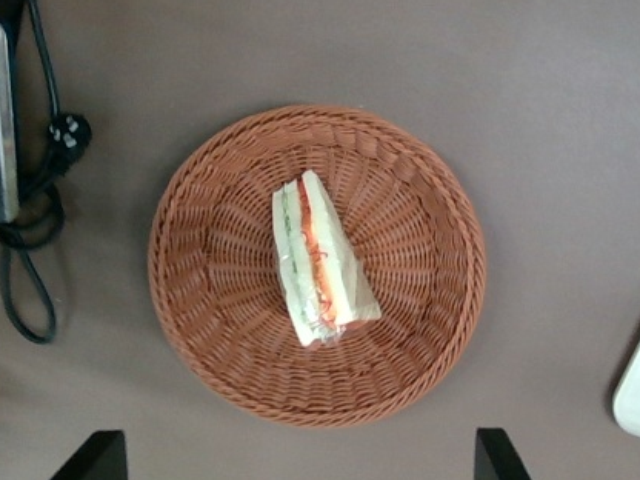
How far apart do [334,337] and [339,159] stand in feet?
0.546

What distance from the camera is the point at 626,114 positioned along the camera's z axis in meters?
0.512

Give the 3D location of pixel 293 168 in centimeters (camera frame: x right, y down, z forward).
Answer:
(-2.3, -6.5, 54.7)

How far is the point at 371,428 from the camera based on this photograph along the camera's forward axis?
614mm

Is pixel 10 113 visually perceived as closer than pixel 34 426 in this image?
Yes

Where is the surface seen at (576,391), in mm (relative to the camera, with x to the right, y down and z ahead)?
(260, 154, 582)

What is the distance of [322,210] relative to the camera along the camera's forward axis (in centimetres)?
50.7

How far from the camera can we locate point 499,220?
54.8 centimetres

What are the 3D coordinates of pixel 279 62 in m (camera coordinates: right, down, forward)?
(-0.035, -0.158, 0.535)

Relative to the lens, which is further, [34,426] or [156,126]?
[34,426]

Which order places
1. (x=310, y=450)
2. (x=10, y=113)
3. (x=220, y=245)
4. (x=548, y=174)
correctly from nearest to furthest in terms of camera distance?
1. (x=10, y=113)
2. (x=548, y=174)
3. (x=220, y=245)
4. (x=310, y=450)

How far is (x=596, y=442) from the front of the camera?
592mm

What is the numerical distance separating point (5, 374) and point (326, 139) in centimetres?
41.3

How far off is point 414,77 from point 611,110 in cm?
18.0

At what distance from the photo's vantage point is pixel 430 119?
53.3cm

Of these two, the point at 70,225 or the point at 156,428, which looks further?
the point at 156,428

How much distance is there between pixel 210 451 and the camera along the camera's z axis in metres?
0.640

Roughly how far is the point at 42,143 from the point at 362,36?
1.018 feet

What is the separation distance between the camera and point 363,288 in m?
0.524

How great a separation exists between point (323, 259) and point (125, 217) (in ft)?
0.710

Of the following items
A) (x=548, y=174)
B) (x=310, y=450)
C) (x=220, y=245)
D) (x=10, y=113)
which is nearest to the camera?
(x=10, y=113)

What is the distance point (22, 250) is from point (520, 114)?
18.68 inches

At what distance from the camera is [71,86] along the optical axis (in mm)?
560
